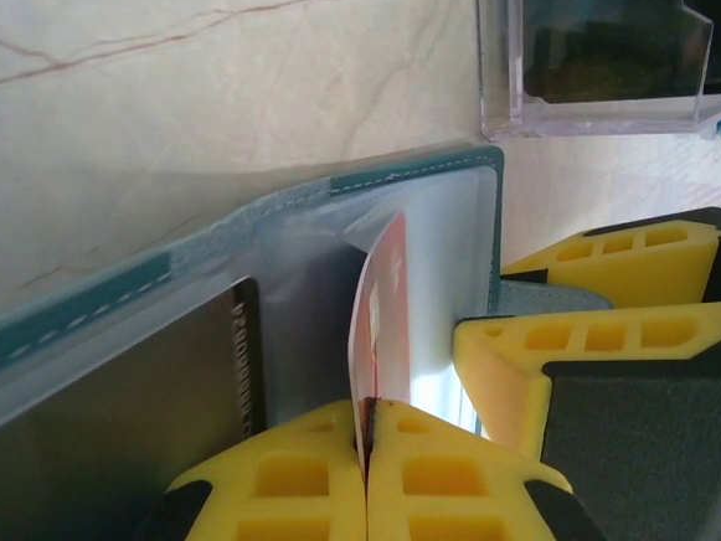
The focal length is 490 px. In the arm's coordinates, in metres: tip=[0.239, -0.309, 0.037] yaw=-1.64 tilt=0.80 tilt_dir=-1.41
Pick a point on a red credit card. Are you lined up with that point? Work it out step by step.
Red credit card: at (382, 305)
Going straight down, the gripper lands at: (312, 394)
Gap right in the picture ≈ 0.015 m
Gap up in the picture ≈ 0.018 m
Picture right, in the arm's axes = (cos(yaw), sin(yaw)) = (cos(-1.64), sin(-1.64)) = (-0.069, -0.998)
Picture up, in the arm's axes = (-sin(yaw), cos(yaw)) = (0.998, -0.069)
Move = gap right × picture right + gap up × picture up = 0.015 × (-0.069, -0.998) + 0.018 × (0.998, -0.069) = (0.017, -0.016) m
New position = tip + move = (0.239, -0.309) + (0.017, -0.016) = (0.256, -0.325) m
Length of the move = √(0.017² + (-0.016)²) = 0.023 m
Lined up (within 0.02 m)? 0.023 ≥ 0.02, so no
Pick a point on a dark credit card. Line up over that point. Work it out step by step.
Dark credit card: at (122, 405)
Going straight down, the gripper lands at: (312, 394)
Gap right in the picture ≈ -0.037 m
Gap up in the picture ≈ 0.017 m (measured parallel to the ground, though from here the point appears below the landing spot)
Picture right, in the arm's axes = (cos(yaw), sin(yaw)) = (cos(-1.64), sin(-1.64)) = (-0.069, -0.998)
Picture up, in the arm's axes = (-sin(yaw), cos(yaw)) = (0.998, -0.069)
Move = gap right × picture right + gap up × picture up = -0.037 × (-0.069, -0.998) + 0.017 × (0.998, -0.069) = (0.020, 0.036) m
New position = tip + move = (0.239, -0.309) + (0.020, 0.036) = (0.259, -0.273) m
Length of the move = √(0.020² + 0.036²) = 0.041 m
Lined up before the move (within 0.02 m)? 0.041 ≥ 0.02, so no
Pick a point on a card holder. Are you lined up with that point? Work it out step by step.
Card holder: at (407, 176)
Going straight down, the gripper lands at: (312, 394)
Gap right in the picture ≈ 0.029 m
Gap up in the picture ≈ 0.043 m
Picture right, in the arm's axes = (cos(yaw), sin(yaw)) = (cos(-1.64), sin(-1.64)) = (-0.069, -0.998)
Picture up, in the arm's axes = (-sin(yaw), cos(yaw)) = (0.998, -0.069)
Move = gap right × picture right + gap up × picture up = 0.029 × (-0.069, -0.998) + 0.043 × (0.998, -0.069) = (0.041, -0.032) m
New position = tip + move = (0.239, -0.309) + (0.041, -0.032) = (0.280, -0.341) m
Length of the move = √(0.041² + (-0.032)²) = 0.052 m
Lined up (within 0.02 m)? 0.052 ≥ 0.02, so no
